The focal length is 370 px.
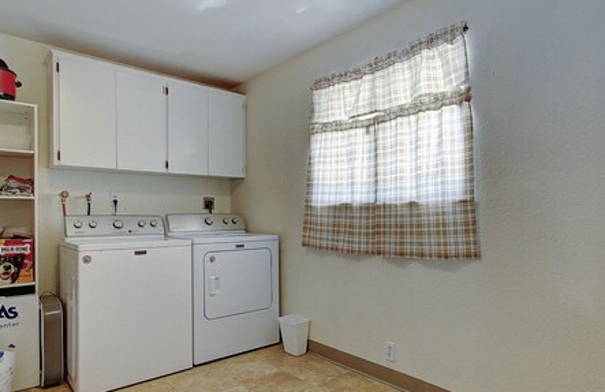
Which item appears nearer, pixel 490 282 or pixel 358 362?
pixel 490 282

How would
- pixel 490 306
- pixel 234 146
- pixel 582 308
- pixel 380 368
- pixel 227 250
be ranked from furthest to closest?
pixel 234 146, pixel 227 250, pixel 380 368, pixel 490 306, pixel 582 308

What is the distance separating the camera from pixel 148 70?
367cm

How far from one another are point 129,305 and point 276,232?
1.37 metres

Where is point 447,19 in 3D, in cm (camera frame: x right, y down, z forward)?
(87, -105, 225)

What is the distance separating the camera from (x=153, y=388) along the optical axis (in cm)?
253

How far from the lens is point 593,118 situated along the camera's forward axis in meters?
1.64

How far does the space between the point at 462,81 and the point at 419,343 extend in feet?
5.29

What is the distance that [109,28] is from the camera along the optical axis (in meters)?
2.89

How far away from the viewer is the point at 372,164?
263 centimetres

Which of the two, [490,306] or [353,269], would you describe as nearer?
[490,306]

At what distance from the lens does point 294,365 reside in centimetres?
285

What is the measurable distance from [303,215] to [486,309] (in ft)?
5.39

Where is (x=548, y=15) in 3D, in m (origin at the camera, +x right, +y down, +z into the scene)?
(1.22, -0.88, 1.82)

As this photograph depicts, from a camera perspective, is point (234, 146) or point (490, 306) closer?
point (490, 306)

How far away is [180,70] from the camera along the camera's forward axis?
3.72 meters

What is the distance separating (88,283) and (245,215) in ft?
5.54

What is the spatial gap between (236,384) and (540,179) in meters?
2.28

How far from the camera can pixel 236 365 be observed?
9.45 ft

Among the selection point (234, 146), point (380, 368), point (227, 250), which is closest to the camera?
point (380, 368)

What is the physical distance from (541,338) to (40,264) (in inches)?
139

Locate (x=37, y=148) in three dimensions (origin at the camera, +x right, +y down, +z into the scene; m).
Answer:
(-1.90, -0.34, 2.82)

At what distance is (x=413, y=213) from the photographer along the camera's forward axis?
7.60 feet
